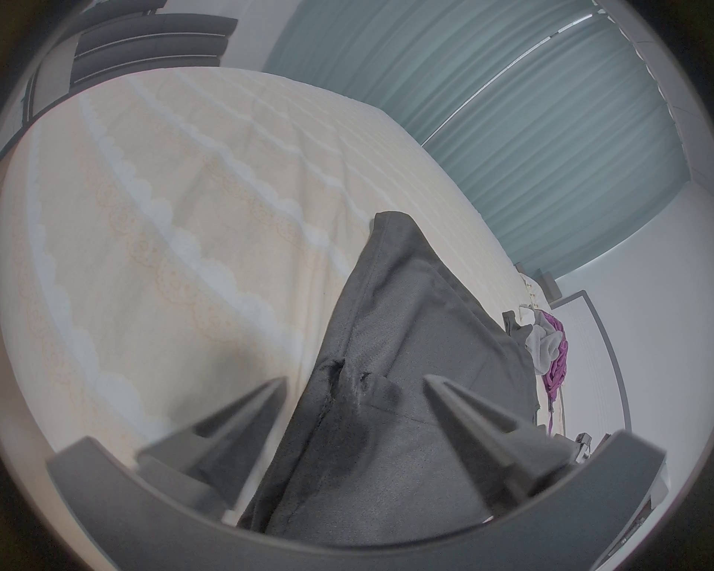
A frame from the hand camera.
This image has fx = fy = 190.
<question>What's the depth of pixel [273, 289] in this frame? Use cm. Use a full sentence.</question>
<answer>Relative to the camera, pixel [273, 289] sits at a depth of 11.0 cm.</answer>
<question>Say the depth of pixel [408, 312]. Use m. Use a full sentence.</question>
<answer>Pixel [408, 312] sits 0.161 m from the camera.</answer>
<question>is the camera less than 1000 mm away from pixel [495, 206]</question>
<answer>no</answer>
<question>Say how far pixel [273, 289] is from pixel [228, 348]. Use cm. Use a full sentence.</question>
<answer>Going straight from pixel [273, 289] to pixel [228, 348] covers 4.2 cm.</answer>
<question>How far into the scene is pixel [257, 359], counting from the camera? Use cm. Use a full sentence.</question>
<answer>In camera coordinates, pixel [257, 359] has a depth of 8.9 cm.</answer>
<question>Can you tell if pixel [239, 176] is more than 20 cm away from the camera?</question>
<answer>no</answer>
